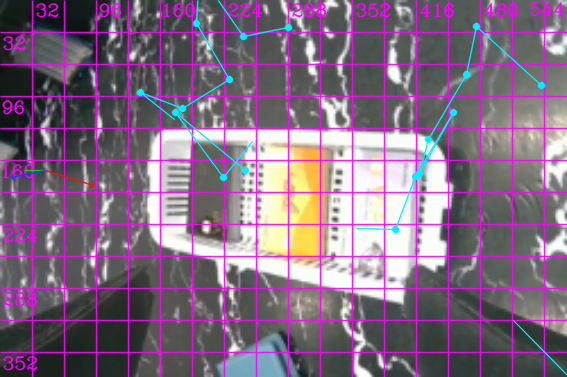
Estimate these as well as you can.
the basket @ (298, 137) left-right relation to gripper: right
